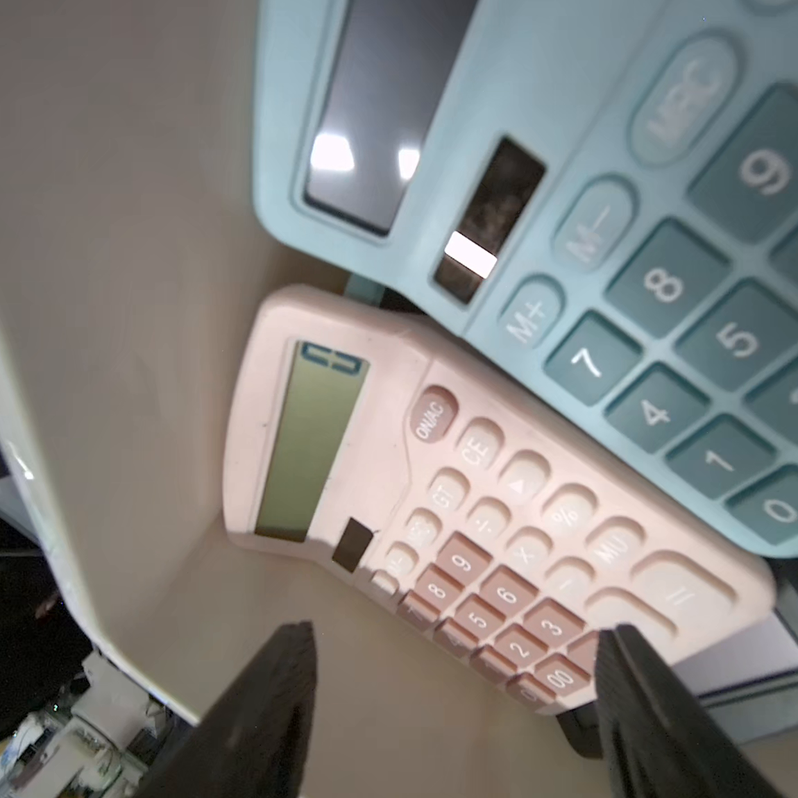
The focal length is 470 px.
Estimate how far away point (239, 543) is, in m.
0.174
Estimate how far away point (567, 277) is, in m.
0.091
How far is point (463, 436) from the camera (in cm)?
12.1
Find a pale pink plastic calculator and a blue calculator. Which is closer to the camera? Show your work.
Pale pink plastic calculator: pixel (402, 472), depth ≈ 13.7 cm
Blue calculator: pixel (772, 207), depth ≈ 7.4 cm
Depths: 7.4 < 13.7
Answer: blue calculator
